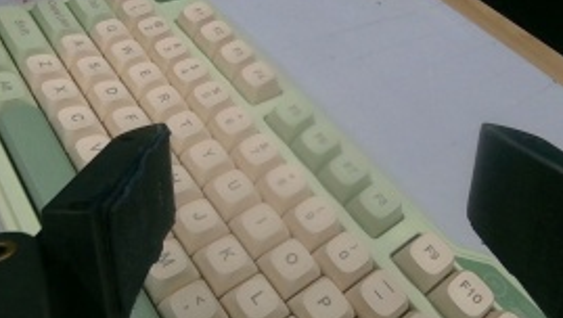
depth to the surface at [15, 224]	164 mm
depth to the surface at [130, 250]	76 mm
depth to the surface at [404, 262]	176 mm
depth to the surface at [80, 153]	178 mm
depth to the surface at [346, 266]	167 mm
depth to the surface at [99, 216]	67 mm
